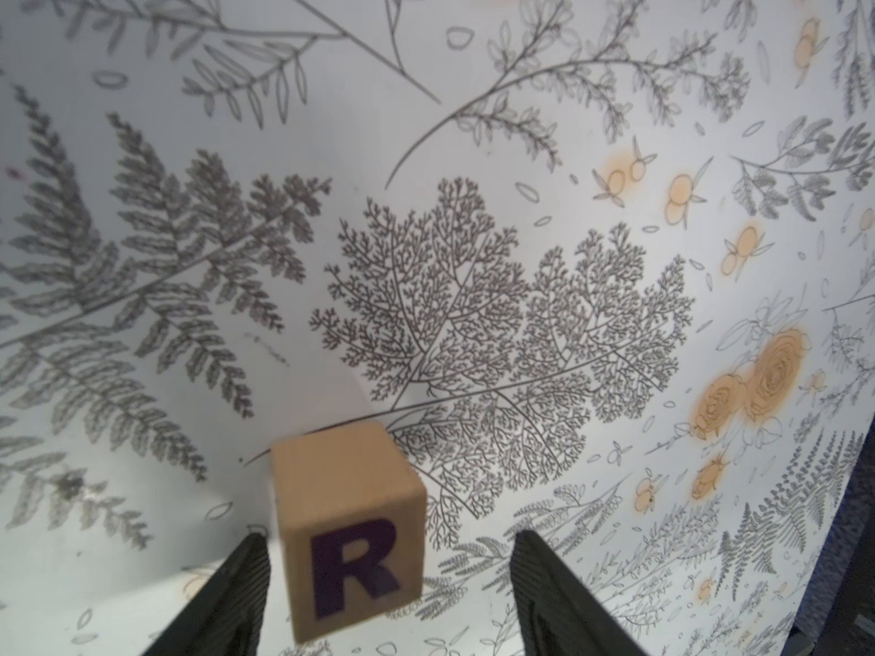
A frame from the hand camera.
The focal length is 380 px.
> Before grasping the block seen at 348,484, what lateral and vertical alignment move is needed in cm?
0.8cm to the left / 2.5cm up.
